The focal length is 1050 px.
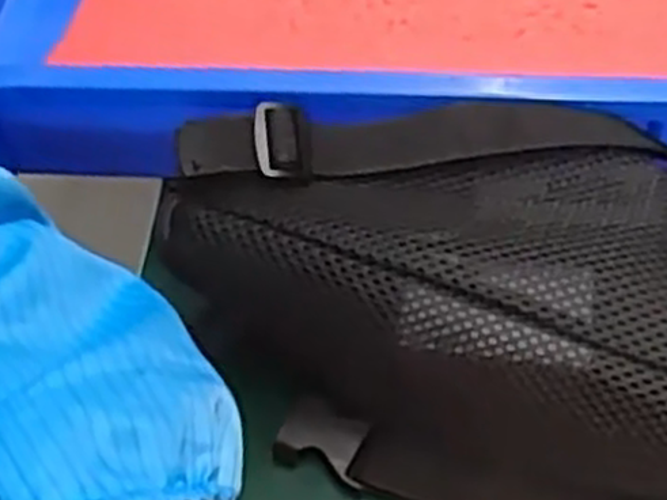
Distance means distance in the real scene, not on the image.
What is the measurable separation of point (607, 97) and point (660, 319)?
0.363 ft

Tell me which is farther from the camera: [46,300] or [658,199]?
[658,199]

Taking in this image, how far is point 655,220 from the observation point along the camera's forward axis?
38.9cm

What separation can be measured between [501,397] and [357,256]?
7.0 cm

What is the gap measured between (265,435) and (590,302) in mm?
141

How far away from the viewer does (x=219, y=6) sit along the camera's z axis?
580 millimetres

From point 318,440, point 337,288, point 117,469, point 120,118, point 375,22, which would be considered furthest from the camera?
point 375,22

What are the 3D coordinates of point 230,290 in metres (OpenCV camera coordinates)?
(-0.039, 0.015, 0.393)

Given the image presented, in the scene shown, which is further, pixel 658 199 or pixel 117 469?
pixel 658 199

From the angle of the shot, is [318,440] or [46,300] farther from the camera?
[318,440]

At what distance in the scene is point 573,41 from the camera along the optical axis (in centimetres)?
53.5

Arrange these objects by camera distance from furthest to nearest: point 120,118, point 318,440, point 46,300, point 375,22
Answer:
1. point 375,22
2. point 120,118
3. point 318,440
4. point 46,300

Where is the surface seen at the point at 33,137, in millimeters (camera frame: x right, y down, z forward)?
(-142, -53, 494)

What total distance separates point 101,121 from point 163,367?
0.663 feet

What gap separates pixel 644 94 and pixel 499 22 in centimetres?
14.6

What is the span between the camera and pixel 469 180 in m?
0.400

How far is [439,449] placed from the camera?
38.4 cm

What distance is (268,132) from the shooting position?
39.4 cm

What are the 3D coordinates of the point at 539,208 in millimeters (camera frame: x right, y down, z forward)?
(78, -16, 397)

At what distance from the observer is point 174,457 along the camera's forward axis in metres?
0.282

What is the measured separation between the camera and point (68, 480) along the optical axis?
0.853 feet

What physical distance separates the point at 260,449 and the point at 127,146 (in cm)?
16.4

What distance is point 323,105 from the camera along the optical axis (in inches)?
17.36
